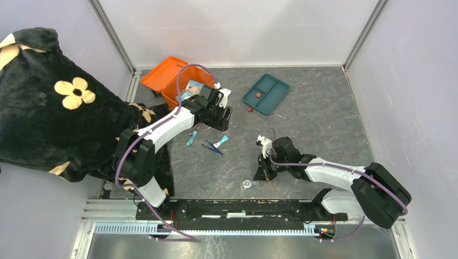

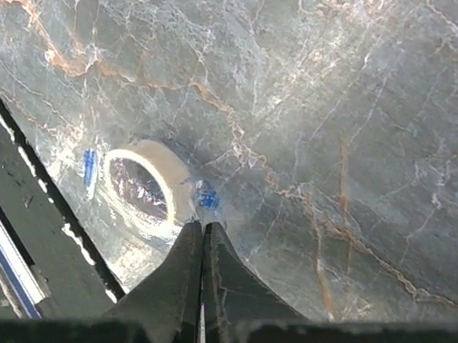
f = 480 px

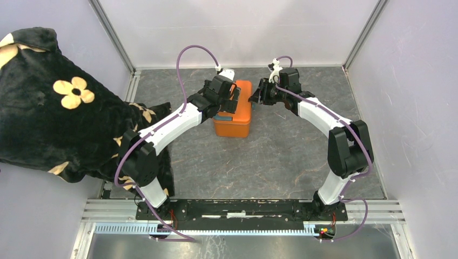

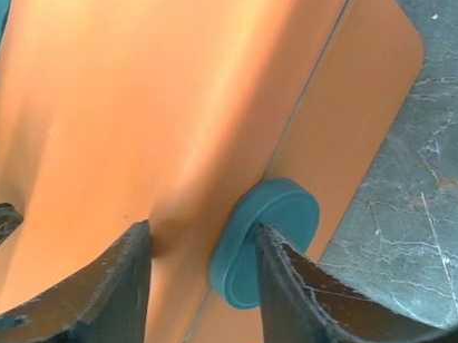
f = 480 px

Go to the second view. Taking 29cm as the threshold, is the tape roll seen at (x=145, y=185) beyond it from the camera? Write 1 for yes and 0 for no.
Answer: 0
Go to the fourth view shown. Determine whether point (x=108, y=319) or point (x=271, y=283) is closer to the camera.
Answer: point (x=108, y=319)
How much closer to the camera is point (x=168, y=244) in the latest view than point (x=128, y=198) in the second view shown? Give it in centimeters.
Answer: 3.1cm
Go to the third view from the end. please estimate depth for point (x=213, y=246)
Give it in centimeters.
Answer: 11.8cm
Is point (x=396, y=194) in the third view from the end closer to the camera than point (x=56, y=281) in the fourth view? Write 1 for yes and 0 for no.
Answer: 1
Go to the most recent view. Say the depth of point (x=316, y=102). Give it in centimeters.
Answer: 17.1cm
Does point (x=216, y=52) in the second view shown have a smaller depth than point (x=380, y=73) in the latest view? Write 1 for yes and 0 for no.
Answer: 1
